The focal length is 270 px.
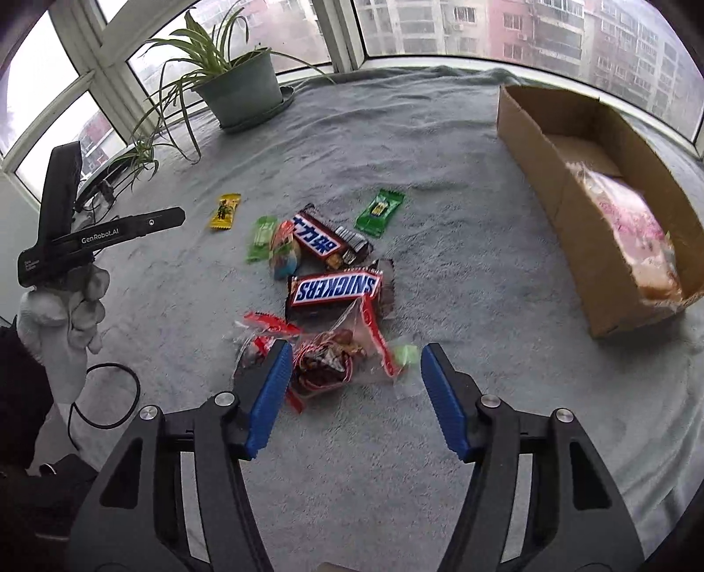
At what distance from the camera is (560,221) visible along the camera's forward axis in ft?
0.53

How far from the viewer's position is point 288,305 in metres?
0.18

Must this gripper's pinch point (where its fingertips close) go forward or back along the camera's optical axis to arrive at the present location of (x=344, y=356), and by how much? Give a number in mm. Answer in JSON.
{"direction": "forward", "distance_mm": 19}

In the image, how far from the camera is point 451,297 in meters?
0.17

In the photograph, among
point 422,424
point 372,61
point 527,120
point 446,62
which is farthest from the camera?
point 372,61

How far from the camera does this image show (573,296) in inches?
5.93

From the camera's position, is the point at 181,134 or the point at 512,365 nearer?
the point at 512,365

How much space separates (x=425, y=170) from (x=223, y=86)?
1.095 ft

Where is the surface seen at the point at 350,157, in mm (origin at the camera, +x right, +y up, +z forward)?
(-3, 129, 272)

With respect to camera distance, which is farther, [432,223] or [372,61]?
[372,61]

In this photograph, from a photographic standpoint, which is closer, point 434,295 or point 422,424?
point 422,424

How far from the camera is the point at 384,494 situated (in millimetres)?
122

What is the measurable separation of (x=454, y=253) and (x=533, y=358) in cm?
9.5

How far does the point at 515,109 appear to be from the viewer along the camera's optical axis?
0.18 m

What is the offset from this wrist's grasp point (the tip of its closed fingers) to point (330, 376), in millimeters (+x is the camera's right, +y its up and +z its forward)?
(-14, -19, 15)

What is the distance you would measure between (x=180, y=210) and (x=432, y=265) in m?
0.23

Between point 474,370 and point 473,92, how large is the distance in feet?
1.28

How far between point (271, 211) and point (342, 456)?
22.5 centimetres

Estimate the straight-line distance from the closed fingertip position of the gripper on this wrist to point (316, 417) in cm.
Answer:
6.3

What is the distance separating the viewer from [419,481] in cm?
12.2

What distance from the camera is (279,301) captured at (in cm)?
20.4

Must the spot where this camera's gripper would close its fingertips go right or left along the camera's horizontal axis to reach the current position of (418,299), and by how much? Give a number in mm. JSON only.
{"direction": "right", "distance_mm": 43}

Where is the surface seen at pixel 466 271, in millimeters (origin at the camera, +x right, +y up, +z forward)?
(81, 5, 181)

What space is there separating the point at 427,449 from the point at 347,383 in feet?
0.22

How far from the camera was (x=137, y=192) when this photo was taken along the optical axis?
0.41 meters

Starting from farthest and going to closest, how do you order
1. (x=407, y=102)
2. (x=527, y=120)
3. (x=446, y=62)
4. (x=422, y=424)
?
(x=446, y=62)
(x=407, y=102)
(x=527, y=120)
(x=422, y=424)

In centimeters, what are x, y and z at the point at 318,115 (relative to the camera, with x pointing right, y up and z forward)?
(-5.0, 23.7, 34.3)
